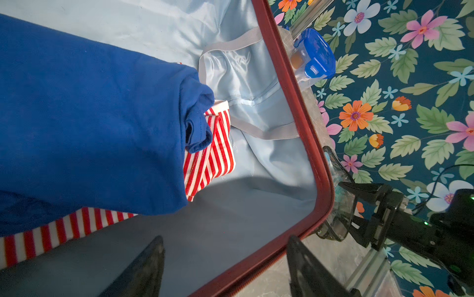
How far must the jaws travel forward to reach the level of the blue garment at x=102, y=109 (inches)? Looks like 4.1 inches.
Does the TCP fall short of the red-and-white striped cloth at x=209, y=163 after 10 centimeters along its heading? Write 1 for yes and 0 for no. 1
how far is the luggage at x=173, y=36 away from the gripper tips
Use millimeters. Roughly 339 millimeters.
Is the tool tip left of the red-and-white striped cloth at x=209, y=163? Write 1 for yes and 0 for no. 0
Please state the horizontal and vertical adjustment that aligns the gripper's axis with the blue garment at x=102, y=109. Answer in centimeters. To center the blue garment at x=102, y=109 on the tool axis, the gripper moves 12.3 centimeters to the left and 4.8 centimeters up.
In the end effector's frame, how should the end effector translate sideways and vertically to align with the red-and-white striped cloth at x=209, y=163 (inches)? Go 0.9 inches to the left and 1.1 inches down.
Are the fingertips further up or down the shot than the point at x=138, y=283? The fingertips are further up in the shot.
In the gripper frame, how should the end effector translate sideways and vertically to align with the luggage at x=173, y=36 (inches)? The alignment correction needed for the luggage at x=173, y=36 in the tool frame is 3.8 inches to the left and 5.0 inches up.
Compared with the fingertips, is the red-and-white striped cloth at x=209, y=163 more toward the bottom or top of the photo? The red-and-white striped cloth at x=209, y=163 is nearer the top of the photo than the fingertips.
